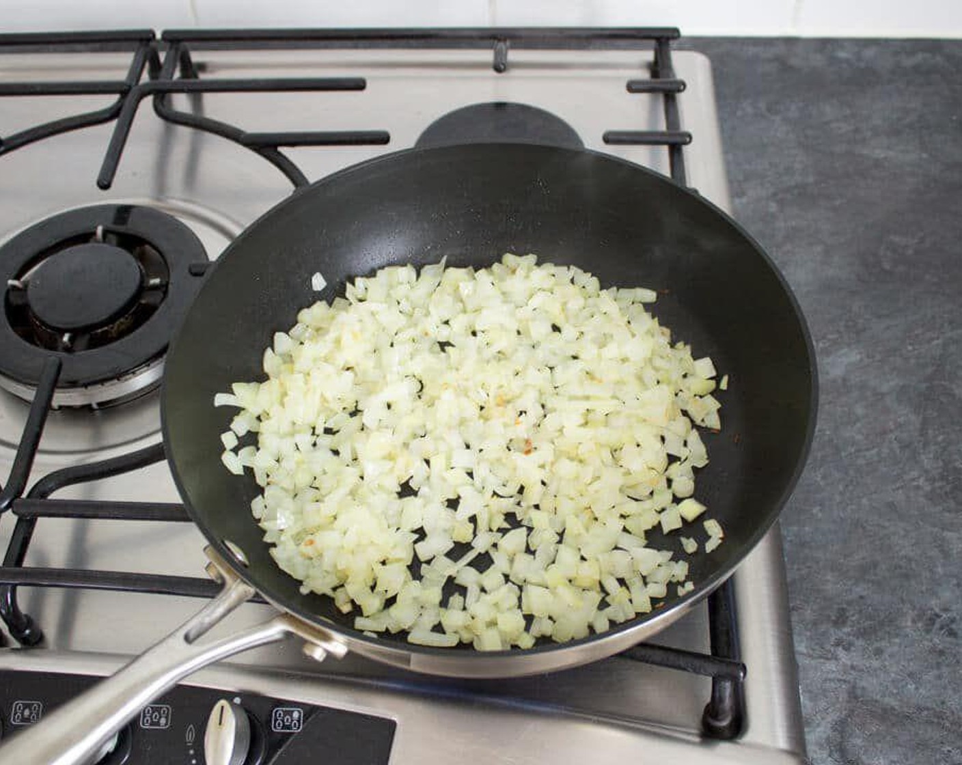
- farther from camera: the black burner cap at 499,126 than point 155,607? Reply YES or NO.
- YES
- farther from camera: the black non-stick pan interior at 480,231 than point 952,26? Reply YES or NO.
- NO
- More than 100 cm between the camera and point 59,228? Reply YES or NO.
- NO
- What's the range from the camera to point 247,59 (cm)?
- about 70.6 cm
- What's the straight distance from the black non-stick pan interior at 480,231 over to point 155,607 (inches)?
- about 9.1 in
